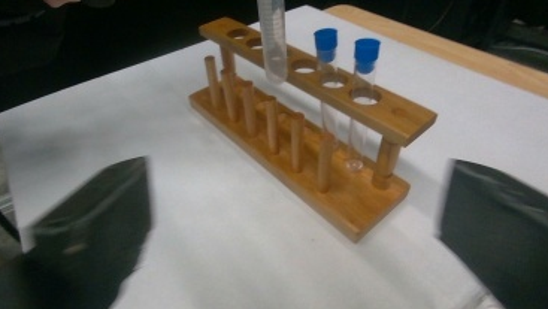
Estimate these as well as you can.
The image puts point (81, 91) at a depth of 41.2 cm.
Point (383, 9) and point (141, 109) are 144.3 cm apart.
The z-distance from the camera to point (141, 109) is 37.8 cm.
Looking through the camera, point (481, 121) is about 34.0 cm away.
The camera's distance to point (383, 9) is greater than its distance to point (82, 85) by 108.4 cm.
